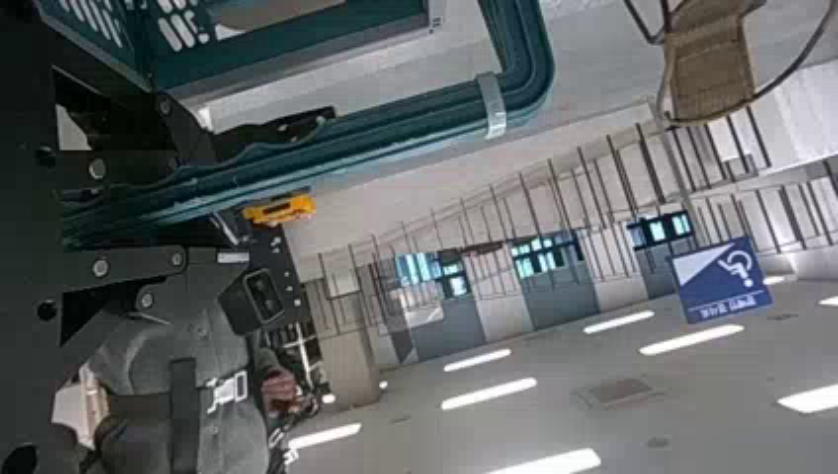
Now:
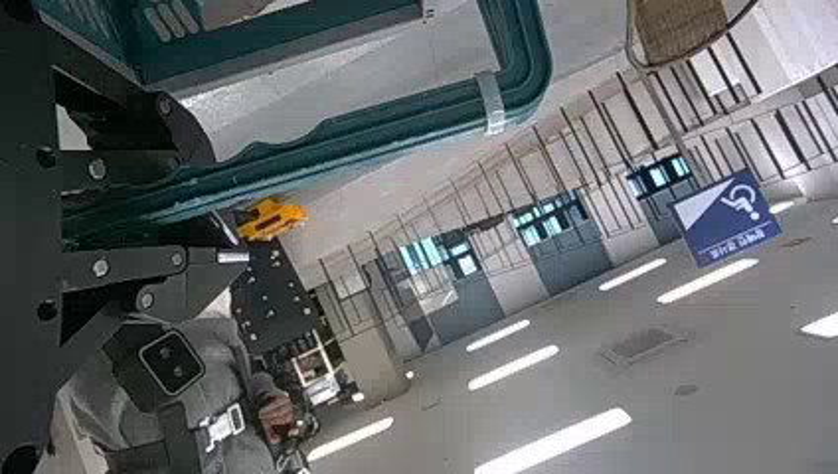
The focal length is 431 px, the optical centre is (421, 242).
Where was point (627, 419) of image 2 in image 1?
[596, 462]
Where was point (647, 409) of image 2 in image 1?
[616, 455]
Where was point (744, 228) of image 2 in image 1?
[736, 292]
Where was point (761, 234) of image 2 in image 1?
[752, 301]
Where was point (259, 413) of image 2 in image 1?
[263, 385]
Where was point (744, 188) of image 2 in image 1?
[741, 254]
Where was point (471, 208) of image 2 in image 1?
[474, 229]
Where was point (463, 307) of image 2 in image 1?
[447, 326]
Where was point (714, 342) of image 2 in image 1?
[691, 400]
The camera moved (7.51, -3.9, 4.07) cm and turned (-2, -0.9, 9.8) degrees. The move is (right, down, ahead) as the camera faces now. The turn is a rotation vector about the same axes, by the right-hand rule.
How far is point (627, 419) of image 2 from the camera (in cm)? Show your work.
Same point in image 1: (596, 462)
Lens distortion: small
Without the rotation = (596, 462) rotated by (2, 0.9, -9.8) degrees = (635, 412)
Shift in x = 635 - 627 = 8 px, too small to triangulate
Estimated depth ≈ 309.2 cm
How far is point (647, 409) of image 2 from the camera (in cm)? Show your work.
Same point in image 1: (616, 455)
Lens distortion: small
Without the rotation = (616, 455) rotated by (2, 0.9, -9.8) degrees = (653, 402)
Shift in y = 402 - 409 = -7 px, too small to triangulate
Estimated depth ≈ 308.3 cm
